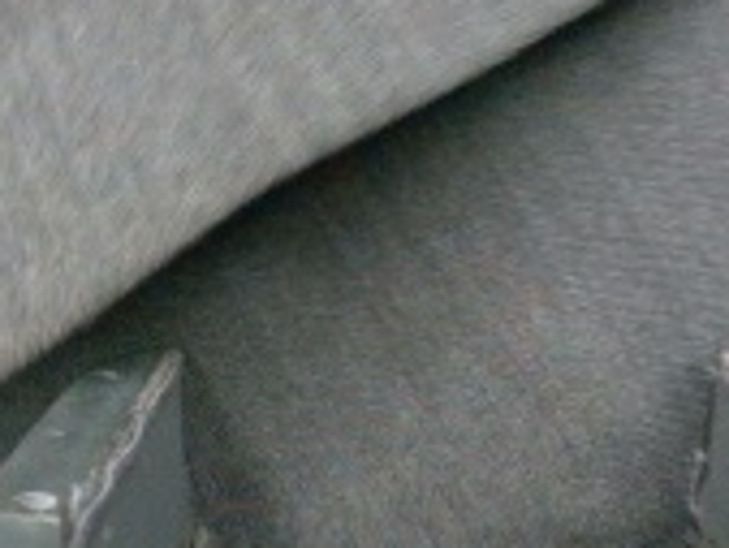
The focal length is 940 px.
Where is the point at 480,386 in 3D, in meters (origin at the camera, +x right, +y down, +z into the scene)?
(0.015, 0.015, 0.121)

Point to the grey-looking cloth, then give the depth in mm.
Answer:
[463, 399], 120 mm

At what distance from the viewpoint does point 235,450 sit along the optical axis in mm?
122

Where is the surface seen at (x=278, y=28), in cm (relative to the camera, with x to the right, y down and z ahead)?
(-1.3, -3.7, 14.5)

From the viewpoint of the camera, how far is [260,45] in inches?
5.62

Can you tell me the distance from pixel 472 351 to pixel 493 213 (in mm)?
23

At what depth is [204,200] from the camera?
0.117 meters

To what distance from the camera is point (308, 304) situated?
0.133 m

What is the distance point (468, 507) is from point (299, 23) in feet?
0.252

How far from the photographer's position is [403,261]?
0.441 ft

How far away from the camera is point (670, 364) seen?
0.397ft

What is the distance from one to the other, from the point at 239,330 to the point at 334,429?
0.022m

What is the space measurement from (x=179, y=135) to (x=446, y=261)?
41mm

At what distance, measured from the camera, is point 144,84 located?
14.0 centimetres

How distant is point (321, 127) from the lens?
12.4 cm

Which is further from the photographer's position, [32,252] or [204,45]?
[204,45]
